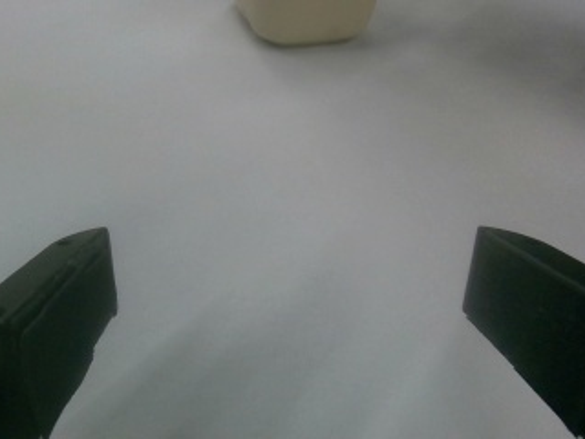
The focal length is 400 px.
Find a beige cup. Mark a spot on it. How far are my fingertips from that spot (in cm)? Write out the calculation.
Where the fingertips would meet: at (284, 246), depth ≈ 11.4 cm
Beige cup: at (289, 22), depth ≈ 23.5 cm
Forward = object depth − fingertip depth = 23.5 − 11.4 = 12.1 cm
Right of the fingertips ≈ 1.3 cm
Down from the fingertips ≈ -12.4 cm
Distance = √(forward² + right² + down²) = √(12.1² + 1.3² + (-12.4)²) = 17.4 cm
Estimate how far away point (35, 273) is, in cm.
7.2
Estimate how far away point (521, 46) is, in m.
0.29
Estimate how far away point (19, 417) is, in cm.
6.0
